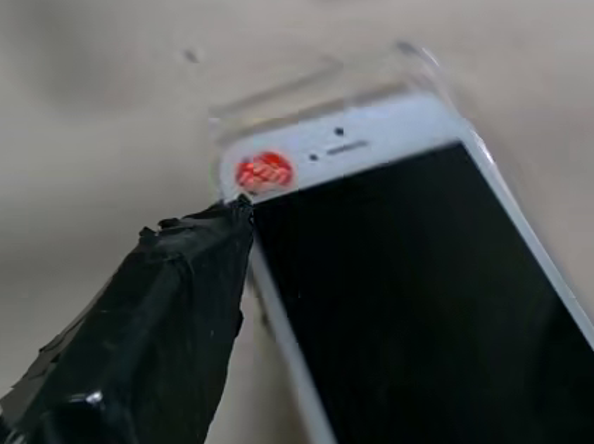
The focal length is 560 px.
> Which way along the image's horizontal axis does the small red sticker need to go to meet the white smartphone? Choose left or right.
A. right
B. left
A
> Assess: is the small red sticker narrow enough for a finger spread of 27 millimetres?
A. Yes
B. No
A
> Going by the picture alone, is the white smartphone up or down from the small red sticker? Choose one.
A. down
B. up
A
